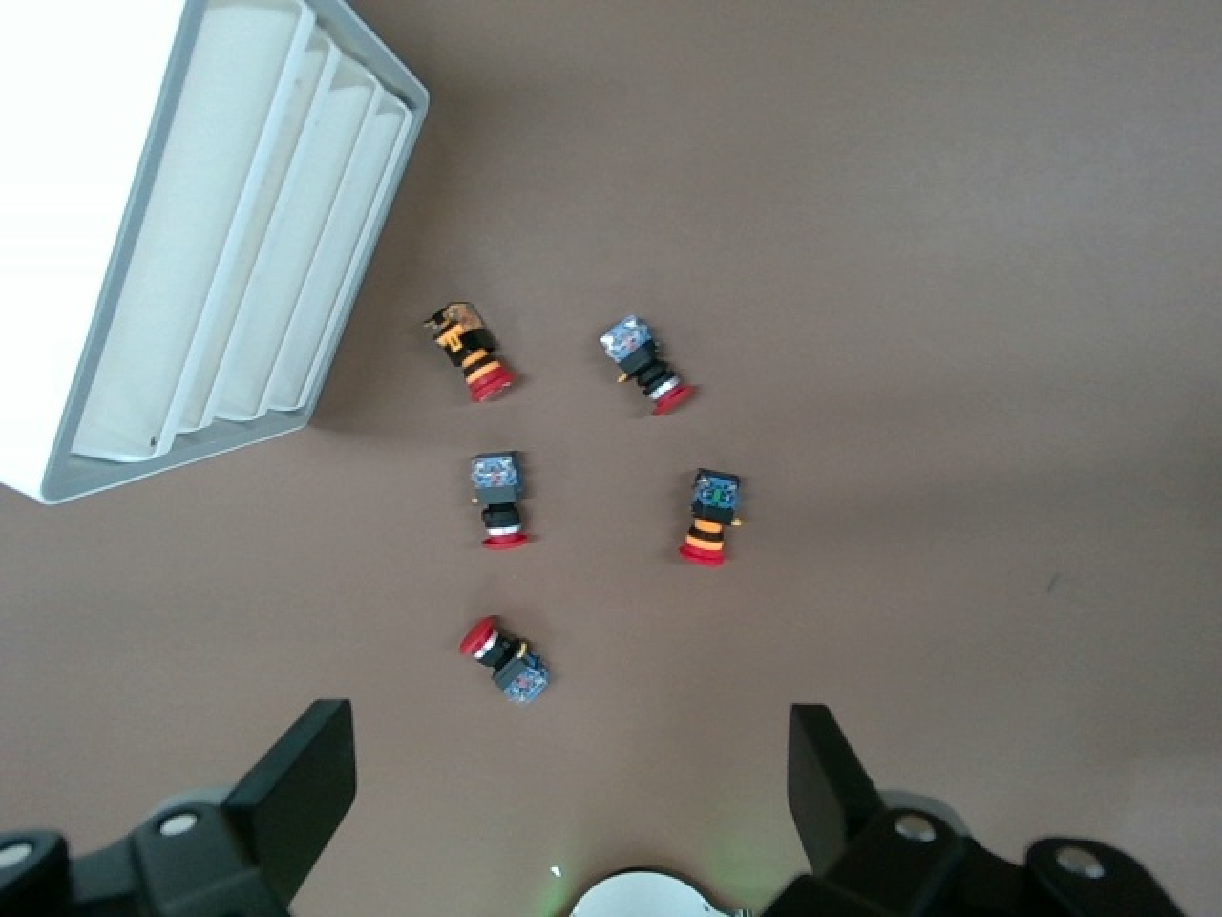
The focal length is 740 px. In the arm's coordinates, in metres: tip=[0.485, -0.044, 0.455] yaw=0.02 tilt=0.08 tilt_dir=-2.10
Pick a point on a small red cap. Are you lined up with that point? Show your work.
Small red cap: pixel (676, 396)
Going straight down, the gripper lands at: (627, 454)
Offset right in the picture ≈ 0.041 m
Offset up in the picture ≈ 0.049 m
Picture right, in the arm's axes = (cos(yaw), sin(yaw)) = (cos(0.02), sin(0.02)) = (1.000, 0.020)
Picture up, in the arm's axes = (-sin(yaw), cos(yaw)) = (-0.020, 1.000)
Move = offset right × picture right + offset up × picture up = 0.041 × (1.000, 0.020) + 0.049 × (-0.020, 1.000) = (0.040, 0.050) m
New position = tip + move = (0.485, -0.044) + (0.040, 0.050) = (0.525, 0.006) m
Length of the move = √(0.040² + 0.050²) = 0.064 m
Lined up (within 0.02 m)? 0.064 ≥ 0.02, so no
